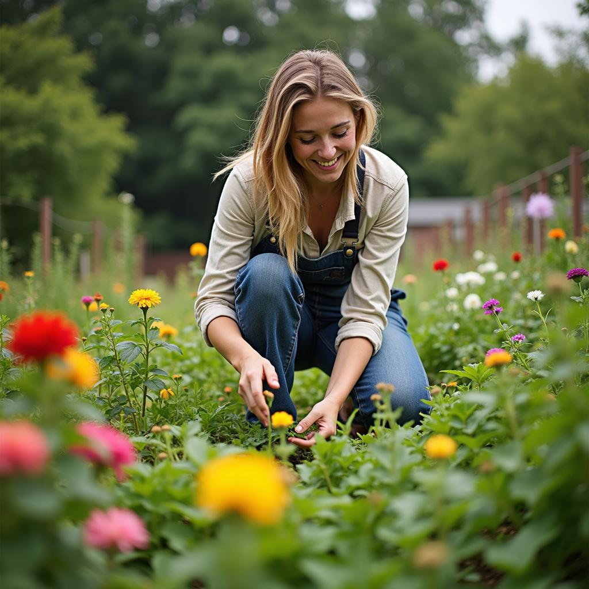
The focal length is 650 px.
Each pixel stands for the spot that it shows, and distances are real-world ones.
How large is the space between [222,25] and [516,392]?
29.2 meters

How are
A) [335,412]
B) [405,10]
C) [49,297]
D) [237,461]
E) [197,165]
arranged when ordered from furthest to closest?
1. [405,10]
2. [197,165]
3. [49,297]
4. [335,412]
5. [237,461]

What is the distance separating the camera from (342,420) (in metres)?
2.51

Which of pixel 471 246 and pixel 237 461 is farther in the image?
pixel 471 246

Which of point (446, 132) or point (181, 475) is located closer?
point (181, 475)

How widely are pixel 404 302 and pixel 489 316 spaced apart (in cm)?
125

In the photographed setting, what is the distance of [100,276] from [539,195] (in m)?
3.96

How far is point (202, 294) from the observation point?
7.38 ft

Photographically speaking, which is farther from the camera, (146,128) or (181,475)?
(146,128)

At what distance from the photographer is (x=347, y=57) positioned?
3058 centimetres

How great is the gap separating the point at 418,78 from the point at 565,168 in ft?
89.9

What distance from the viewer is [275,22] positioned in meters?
30.2

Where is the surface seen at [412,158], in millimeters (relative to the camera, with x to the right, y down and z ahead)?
(5204, -6018, 28719)

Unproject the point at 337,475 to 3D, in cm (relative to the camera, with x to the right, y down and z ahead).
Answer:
(10, 41, 147)

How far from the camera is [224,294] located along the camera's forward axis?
7.40ft

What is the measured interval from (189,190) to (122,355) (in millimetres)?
26815

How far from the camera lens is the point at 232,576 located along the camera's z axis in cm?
73

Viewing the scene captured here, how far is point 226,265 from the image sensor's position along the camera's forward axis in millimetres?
2297

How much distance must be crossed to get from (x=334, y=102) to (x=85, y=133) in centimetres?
1493

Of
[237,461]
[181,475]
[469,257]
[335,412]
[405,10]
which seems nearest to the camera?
[237,461]

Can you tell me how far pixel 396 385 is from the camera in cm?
219

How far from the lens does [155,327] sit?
201cm

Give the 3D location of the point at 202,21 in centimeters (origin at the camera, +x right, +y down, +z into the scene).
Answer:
(-397, -1180, 2808)
